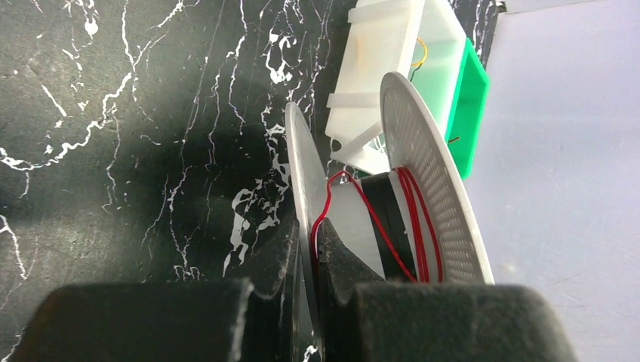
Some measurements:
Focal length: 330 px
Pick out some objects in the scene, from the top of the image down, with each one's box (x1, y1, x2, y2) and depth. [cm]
1. white plastic bin: [325, 0, 466, 173], 29.4 cm
2. green plastic bin: [445, 38, 489, 179], 45.7 cm

